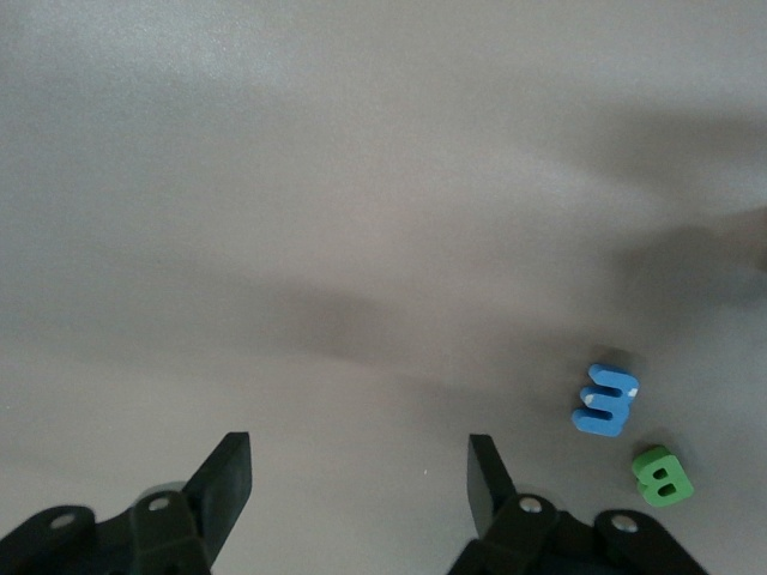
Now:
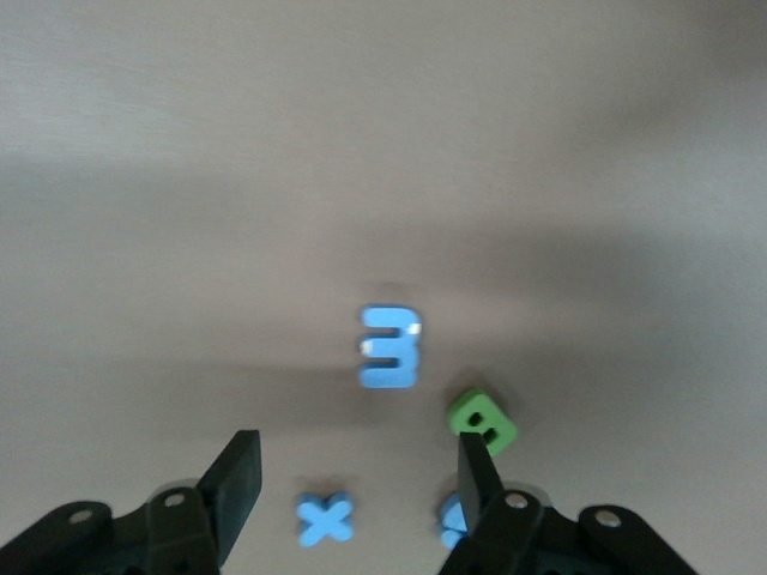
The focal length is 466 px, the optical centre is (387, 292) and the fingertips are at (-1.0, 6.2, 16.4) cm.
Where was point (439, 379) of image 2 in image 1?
[636, 433]
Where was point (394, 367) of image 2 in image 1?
[606, 419]
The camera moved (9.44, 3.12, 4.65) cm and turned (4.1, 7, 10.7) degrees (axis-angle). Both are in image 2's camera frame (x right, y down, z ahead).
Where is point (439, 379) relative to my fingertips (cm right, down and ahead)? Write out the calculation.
Same point in image 1: (636, 433)
Lens distortion: small
Corrected for the turn = (636, 433) rotated by (-4.1, -7, -10.7) degrees = (595, 418)
Shift in x = 595 - 439 = 156 px
Pixels from centre = 595 - 387 = 208 px
Depth = (focal length * move right - pixels from centre * move ahead) / shift = (466 * 9.44 - 208 * 4.65) / 156 = (4399.04 - 967.2) / 156 = 3431.84 / 156 = 22.0 cm
Right of the camera = (x - centre x) * depth / focal length = (439 - 387) * 22.0 / 466 = 2.5 cm
Down from the camera = (y - centre y) * depth / focal length = (379 - 292) * 22.0 / 466 = 4.1 cm
From the fingertips = (right, down, depth) - fingertips = (2.5, 4.1, 22.0) - (-1.0, 6.2, 16.4) = (3.5, -2.1, 5.6) cm
Is that point where the fingertips would close? no
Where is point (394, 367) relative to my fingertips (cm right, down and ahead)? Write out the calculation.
Same point in image 1: (606, 419)
Lens distortion: small
Corrected for the turn = (606, 419) rotated by (-4.1, -7, -10.7) degrees = (565, 411)
Shift in x = 565 - 394 = 171 px
Pixels from centre = 565 - 387 = 178 px
Depth = (focal length * move right - pixels from centre * move ahead) / shift = (466 * 9.44 - 178 * 4.65) / 171 = (4399.04 - 827.7) / 171 = 3571.34 / 171 = 20.9 cm
Right of the camera = (x - centre x) * depth / focal length = (394 - 387) * 20.9 / 466 = 0.3 cm
Down from the camera = (y - centre y) * depth / focal length = (367 - 292) * 20.9 / 466 = 3.4 cm
From the fingertips = (right, down, depth) - fingertips = (0.3, 3.4, 20.9) - (-1.0, 6.2, 16.4) = (1.3, -2.8, 4.5) cm
Is that point where the fingertips would close? no
